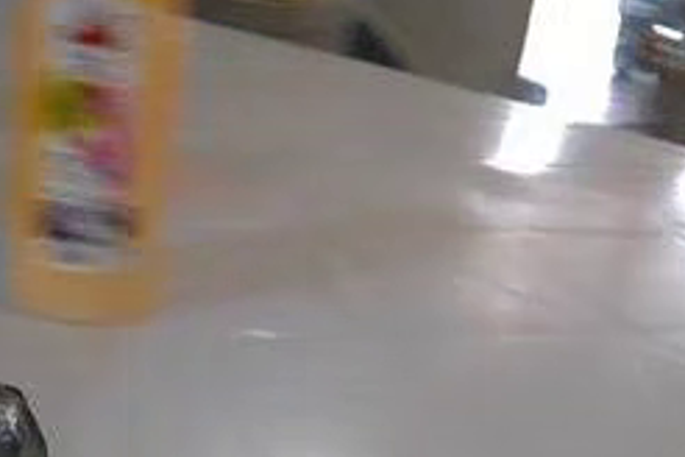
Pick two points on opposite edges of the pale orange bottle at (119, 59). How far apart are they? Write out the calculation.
Actual size ≈ 5.3 cm
Edges: (14, 52), (183, 64)
Apparent size = √((183 - 14)² + (64 - 52)²) = 169 px
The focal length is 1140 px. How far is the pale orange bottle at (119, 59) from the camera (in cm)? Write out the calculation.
Distance from the camera = focal length × actual size / apparent size = 1140 × 5.3 / 169 = 35.8 cm
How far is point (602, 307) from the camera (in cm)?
49.4
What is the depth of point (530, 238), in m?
0.566
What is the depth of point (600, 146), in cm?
78.0
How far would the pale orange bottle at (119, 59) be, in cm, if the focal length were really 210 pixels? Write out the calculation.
Distance from the camera = focal length × actual size / apparent size = 210 × 5.3 / 169 = 6.6 cm
